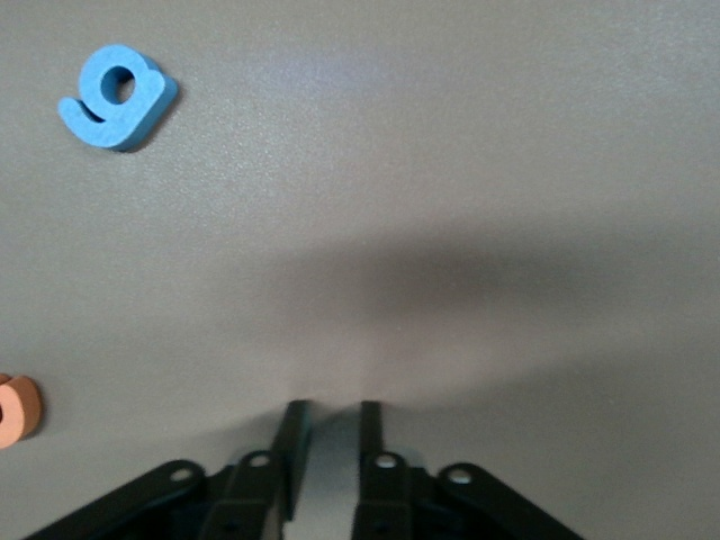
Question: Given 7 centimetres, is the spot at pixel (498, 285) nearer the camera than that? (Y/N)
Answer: N

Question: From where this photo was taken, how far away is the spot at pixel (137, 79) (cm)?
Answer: 13.4 centimetres

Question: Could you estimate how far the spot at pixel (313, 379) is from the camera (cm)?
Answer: 15.5 centimetres

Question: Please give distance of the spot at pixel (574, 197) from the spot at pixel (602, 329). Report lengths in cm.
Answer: 4.7 centimetres

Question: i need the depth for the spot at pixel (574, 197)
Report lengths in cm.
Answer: 14.4 centimetres

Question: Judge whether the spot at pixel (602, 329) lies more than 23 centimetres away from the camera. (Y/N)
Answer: N

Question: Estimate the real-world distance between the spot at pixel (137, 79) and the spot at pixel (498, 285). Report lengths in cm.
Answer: 13.4 centimetres

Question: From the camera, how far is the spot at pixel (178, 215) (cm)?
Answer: 14.8 centimetres

